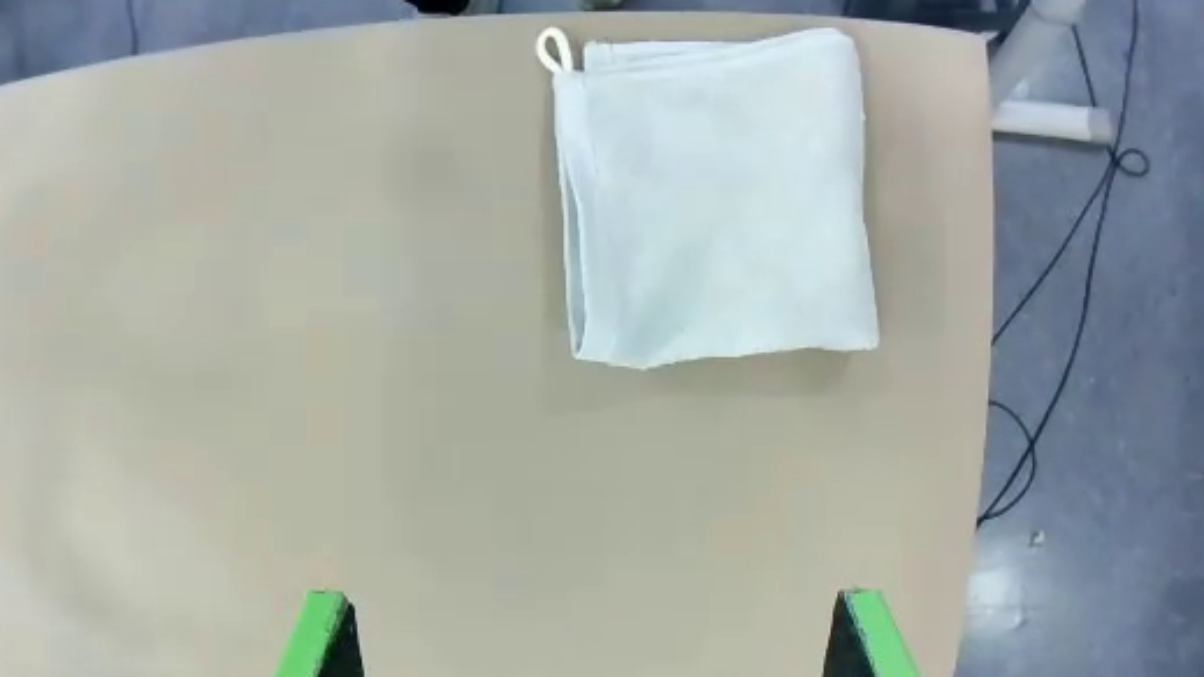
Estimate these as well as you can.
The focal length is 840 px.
Teleop here, how wide is the towel seen at (x=708, y=156) so I can set the jaws in centimetres? Tell me briefly. My estimate is 16.6 centimeters.
Could you estimate how far the towel seen at (x=708, y=156) is from the camera in centimetres? Tell me briefly. Around 44.6 centimeters.
